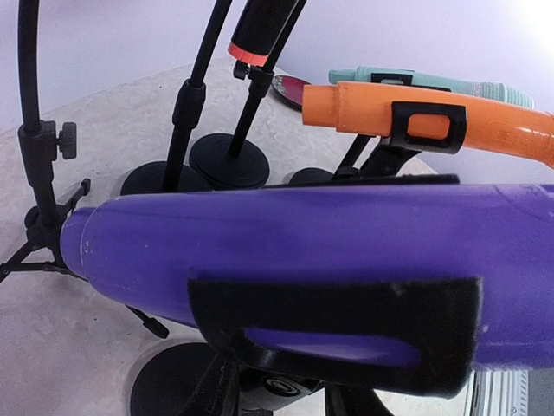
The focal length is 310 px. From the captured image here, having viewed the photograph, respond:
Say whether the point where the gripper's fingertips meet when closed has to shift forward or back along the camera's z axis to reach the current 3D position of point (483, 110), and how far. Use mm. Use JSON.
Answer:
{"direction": "forward", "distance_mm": 51}

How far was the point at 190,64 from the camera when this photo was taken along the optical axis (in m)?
0.591

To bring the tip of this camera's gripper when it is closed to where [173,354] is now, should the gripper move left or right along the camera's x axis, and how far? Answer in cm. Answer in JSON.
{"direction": "left", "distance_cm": 8.6}

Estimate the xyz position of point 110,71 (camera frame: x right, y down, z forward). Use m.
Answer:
(-0.273, -0.222, 0.413)

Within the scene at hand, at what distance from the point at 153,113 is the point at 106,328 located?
0.332 metres

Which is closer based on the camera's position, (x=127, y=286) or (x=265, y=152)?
(x=127, y=286)

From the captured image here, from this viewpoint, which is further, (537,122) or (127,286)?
(537,122)

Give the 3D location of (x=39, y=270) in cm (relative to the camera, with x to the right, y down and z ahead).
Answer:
(-20.5, 5.4, 20.4)

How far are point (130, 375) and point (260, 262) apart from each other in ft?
0.718

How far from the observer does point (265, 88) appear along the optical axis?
12.97 inches

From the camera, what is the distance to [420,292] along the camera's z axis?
0.048 m

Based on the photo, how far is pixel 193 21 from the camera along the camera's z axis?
1.645 ft

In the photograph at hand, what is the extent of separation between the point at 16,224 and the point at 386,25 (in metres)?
0.838

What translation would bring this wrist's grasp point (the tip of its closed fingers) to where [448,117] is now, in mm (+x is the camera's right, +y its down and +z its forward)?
(94, -102, 54)

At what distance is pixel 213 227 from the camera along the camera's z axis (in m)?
0.069

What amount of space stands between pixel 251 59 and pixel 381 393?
334mm

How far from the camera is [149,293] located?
77 mm

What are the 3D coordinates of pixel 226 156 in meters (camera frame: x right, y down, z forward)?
(-0.068, -0.069, 0.398)

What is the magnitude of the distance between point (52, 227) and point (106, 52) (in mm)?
342

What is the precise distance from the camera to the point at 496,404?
0.963 ft

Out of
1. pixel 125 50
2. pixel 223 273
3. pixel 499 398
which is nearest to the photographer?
pixel 223 273

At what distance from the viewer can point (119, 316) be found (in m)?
0.230

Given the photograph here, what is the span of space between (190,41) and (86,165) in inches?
14.16

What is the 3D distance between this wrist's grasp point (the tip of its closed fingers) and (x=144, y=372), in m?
0.169

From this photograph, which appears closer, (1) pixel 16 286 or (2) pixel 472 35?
(1) pixel 16 286

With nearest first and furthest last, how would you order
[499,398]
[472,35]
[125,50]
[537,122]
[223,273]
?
[223,273]
[537,122]
[499,398]
[125,50]
[472,35]

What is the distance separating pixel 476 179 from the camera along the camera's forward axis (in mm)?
733
